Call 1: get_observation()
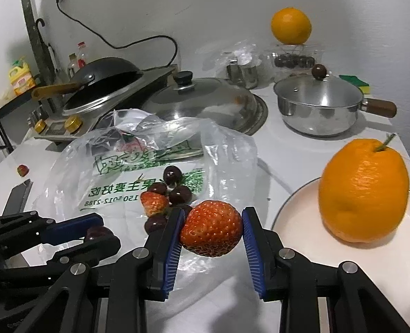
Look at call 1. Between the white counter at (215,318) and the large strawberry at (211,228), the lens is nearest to the large strawberry.
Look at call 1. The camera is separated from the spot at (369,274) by 0.132 metres.
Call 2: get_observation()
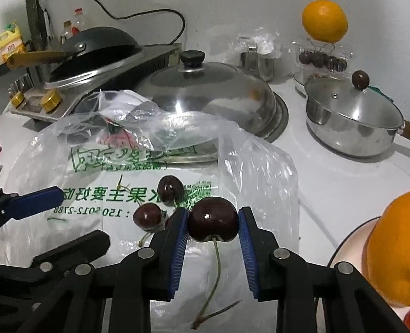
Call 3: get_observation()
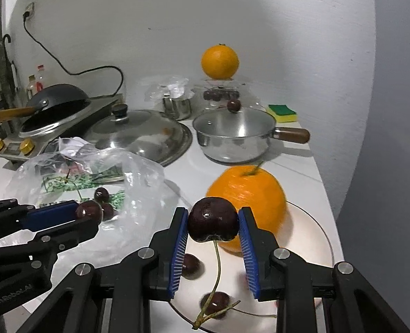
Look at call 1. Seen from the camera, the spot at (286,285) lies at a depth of 0.064 metres.
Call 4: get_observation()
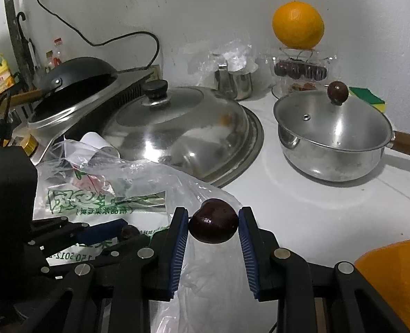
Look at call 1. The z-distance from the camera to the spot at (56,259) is 0.109 metres.
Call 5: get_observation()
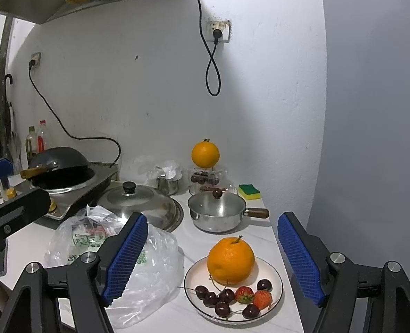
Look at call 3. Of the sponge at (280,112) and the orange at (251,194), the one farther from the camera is the sponge.
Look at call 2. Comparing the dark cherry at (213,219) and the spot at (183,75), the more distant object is the spot at (183,75).
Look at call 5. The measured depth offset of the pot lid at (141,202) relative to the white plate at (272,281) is 0.238 metres.
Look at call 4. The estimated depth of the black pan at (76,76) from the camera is 0.451 metres.
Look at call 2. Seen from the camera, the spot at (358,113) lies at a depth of 0.216 metres.
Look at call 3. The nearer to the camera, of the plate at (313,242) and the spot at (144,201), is the plate at (313,242).
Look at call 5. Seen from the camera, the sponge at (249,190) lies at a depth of 0.814 metres.
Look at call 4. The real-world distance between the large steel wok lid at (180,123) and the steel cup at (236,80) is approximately 0.201 metres.
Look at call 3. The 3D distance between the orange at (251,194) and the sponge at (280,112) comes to 0.455 metres.
